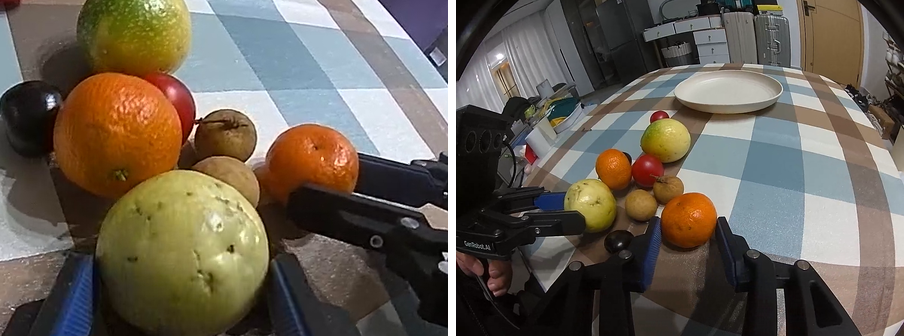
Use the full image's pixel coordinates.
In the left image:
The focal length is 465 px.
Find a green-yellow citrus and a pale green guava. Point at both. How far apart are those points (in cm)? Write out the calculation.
Green-yellow citrus: pixel (134, 35), depth ≈ 17.2 cm
Pale green guava: pixel (183, 256), depth ≈ 10.4 cm
Gap across the image ≈ 6.9 cm
Depth gap = 17.2 - 10.4 = 6.8 cm
Straight-line distance = √(gap across the image² + depth gap²) = √(6.9² + 6.8²) = 9.7 cm
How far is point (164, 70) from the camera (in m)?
0.18
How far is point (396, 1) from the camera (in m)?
1.35
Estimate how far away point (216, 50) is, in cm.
25.5
